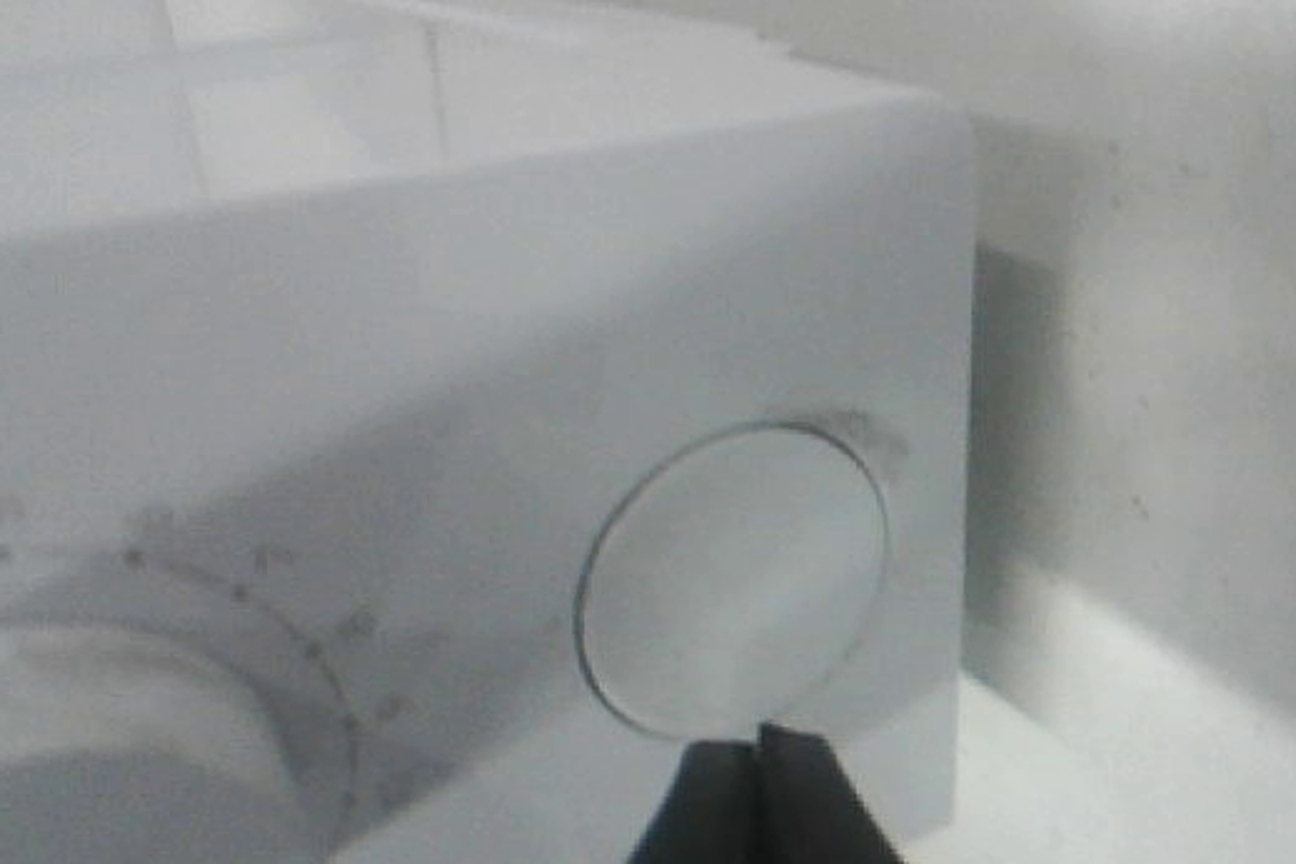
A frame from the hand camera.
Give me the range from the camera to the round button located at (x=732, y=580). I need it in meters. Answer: Somewhere near 0.130 meters.
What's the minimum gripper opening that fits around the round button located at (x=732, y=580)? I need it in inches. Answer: It measures about 1.4 inches.
